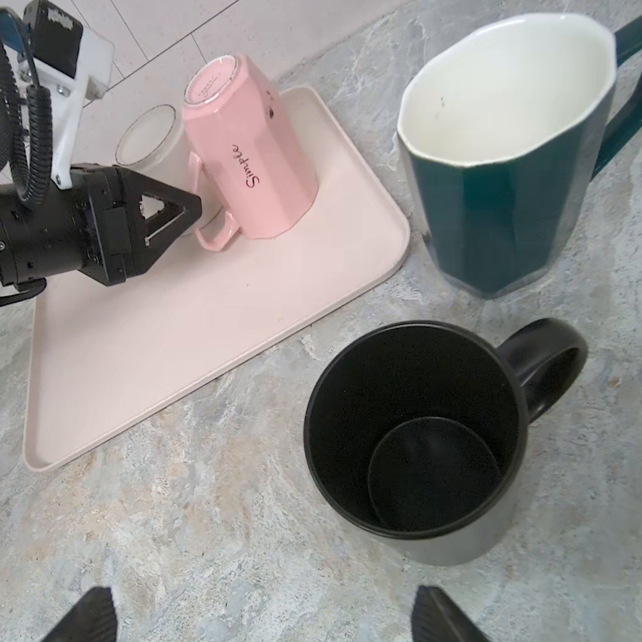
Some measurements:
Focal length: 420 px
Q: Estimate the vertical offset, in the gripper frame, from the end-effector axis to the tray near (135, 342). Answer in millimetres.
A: 73 mm down
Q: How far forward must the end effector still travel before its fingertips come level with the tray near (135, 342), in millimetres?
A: ~306 mm
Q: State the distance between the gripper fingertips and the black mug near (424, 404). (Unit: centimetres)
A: ~16.6 cm
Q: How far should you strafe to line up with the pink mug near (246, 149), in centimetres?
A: 1.6 cm left
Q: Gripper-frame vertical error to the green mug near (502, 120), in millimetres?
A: 97 mm up
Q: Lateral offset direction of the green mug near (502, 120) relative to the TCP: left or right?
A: right
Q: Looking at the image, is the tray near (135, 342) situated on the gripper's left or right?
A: left
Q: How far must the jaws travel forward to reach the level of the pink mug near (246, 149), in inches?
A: ~11.2 in
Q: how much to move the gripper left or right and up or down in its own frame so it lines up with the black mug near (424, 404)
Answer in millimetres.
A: 88 mm right and 33 mm down
